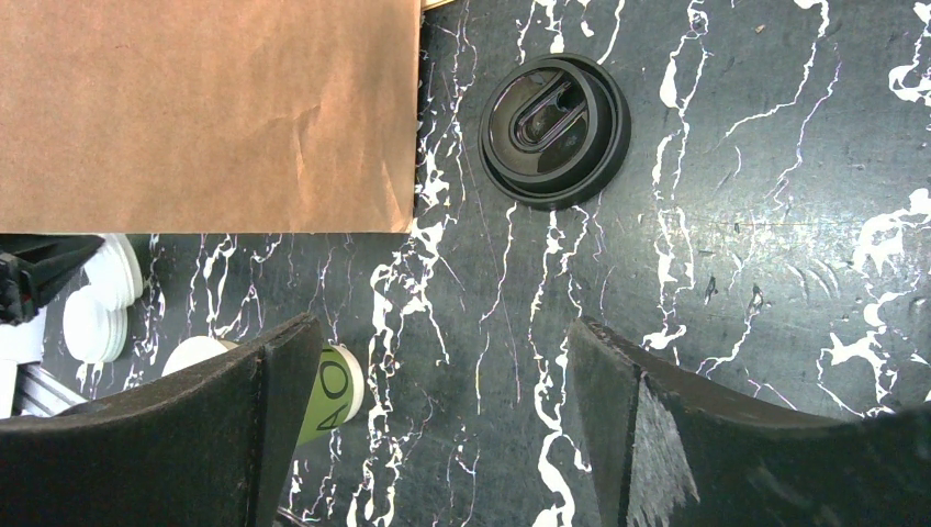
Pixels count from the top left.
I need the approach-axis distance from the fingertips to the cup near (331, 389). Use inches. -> 2.6 in
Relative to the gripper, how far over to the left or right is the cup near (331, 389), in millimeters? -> Left: 85 mm
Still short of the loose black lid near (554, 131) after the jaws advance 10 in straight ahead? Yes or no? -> No
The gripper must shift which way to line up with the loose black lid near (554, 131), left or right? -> Right
